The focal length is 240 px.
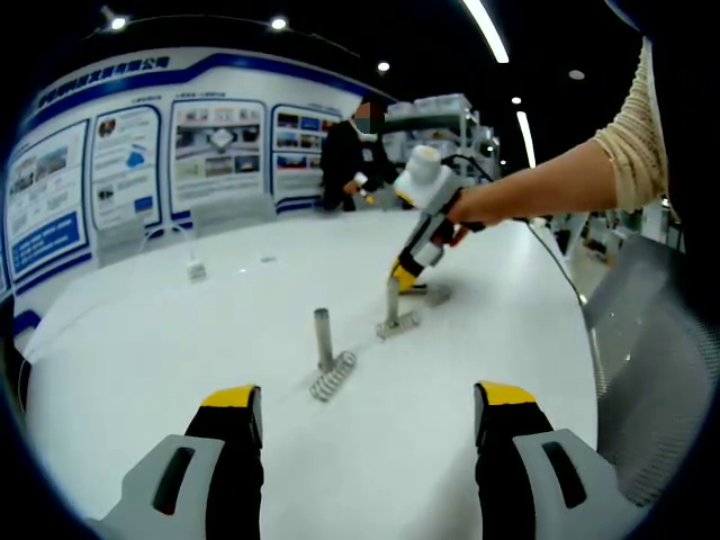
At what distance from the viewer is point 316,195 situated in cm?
255.3

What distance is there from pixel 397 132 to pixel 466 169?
1.317m

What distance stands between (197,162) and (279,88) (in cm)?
114.2

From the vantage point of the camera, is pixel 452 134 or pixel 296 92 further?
pixel 452 134

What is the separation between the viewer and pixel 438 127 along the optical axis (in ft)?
7.874

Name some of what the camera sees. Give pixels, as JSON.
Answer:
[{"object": "person", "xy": [348, 145]}]

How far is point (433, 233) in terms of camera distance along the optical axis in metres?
0.283

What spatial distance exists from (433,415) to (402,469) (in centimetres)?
5.1

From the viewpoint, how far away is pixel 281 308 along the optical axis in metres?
0.302

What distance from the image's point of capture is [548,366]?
0.178 m

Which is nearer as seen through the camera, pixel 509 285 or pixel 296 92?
pixel 509 285

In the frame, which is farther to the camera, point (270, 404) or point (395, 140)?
point (395, 140)

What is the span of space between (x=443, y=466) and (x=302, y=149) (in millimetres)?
2682

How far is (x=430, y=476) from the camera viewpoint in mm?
103

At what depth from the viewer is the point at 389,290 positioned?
250 mm

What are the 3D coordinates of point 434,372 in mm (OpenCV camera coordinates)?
(63, 86, 194)

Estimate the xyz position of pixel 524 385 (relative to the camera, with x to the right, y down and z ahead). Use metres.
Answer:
(0.145, 0.099, 0.163)

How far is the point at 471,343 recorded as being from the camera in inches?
9.06
